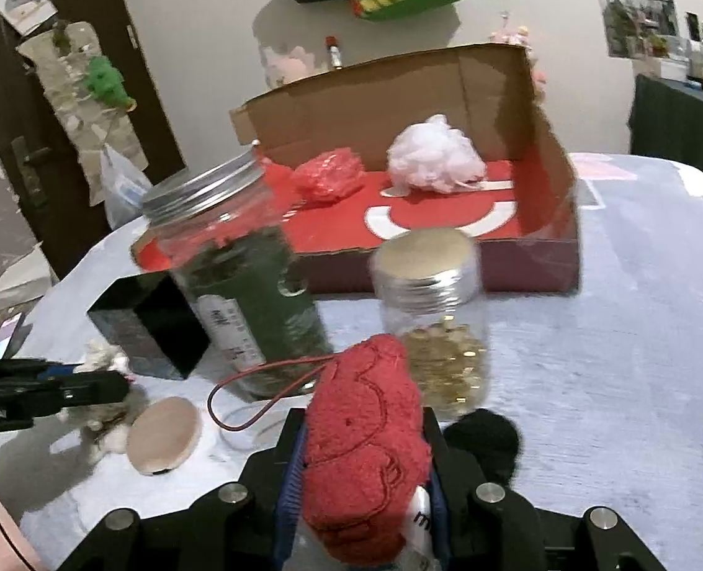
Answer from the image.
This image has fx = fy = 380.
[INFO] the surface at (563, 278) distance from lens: 19.7 centimeters
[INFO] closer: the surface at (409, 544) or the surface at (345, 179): the surface at (409, 544)
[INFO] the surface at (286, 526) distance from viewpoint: 6.9 centimeters
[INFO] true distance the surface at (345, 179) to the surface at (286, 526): 36.9 centimeters
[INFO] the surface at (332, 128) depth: 45.4 centimeters
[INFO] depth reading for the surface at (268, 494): 7.2 centimeters
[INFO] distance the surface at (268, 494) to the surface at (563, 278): 19.4 centimeters
